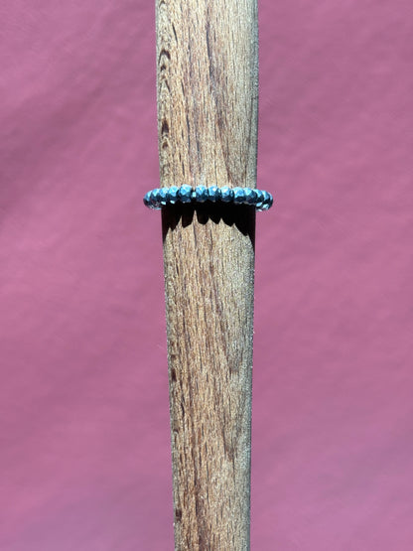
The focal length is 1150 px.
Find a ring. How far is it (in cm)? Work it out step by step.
Pixel: (207, 195)
Opposite edges: (145, 196), (272, 197)
Apparent size = √((272 - 145)² + (197 - 196)²) = 127 px
True size ≈ 2.2 cm
Distance from the camera = focal length · true size / apparent size = 1150 · 2.2 / 127 = 19.9 cm
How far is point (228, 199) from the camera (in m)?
0.199
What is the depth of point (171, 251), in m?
0.204
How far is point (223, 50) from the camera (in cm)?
20.1
